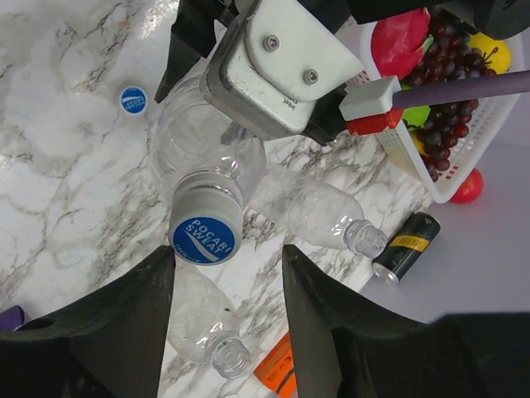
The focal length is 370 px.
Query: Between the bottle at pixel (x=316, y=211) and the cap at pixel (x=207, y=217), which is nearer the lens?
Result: The cap
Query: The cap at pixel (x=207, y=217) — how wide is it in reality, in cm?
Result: About 2.9 centimeters
